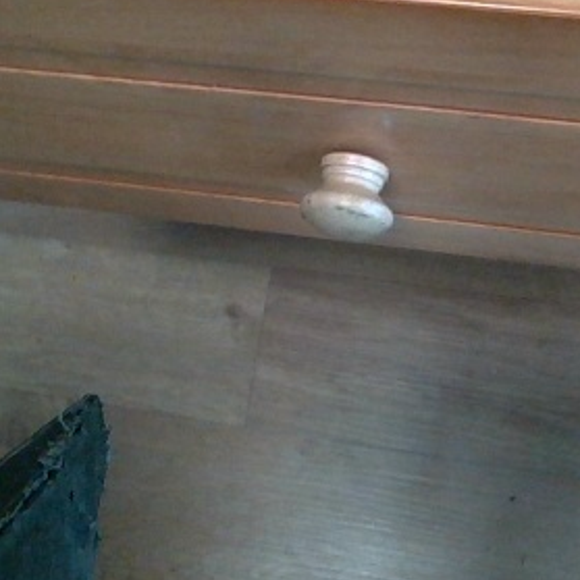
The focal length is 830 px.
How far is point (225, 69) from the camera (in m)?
0.192
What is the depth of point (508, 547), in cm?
48.8
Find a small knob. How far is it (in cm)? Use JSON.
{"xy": [348, 211], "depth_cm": 21.3}
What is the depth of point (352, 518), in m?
0.502
